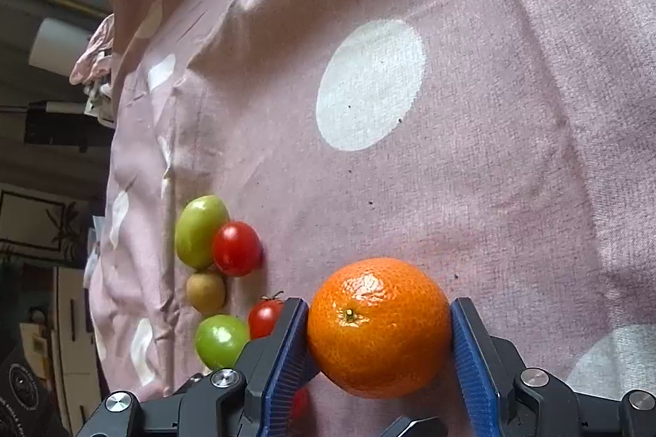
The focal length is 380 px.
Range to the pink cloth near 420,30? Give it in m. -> Roughly 0.162 m.
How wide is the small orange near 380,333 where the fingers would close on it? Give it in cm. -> It's about 4.2 cm across.
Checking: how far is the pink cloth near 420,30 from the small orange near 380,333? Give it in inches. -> That's roughly 5.3 in.
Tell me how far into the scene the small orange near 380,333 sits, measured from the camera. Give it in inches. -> Roughly 3.8 in from the viewpoint.
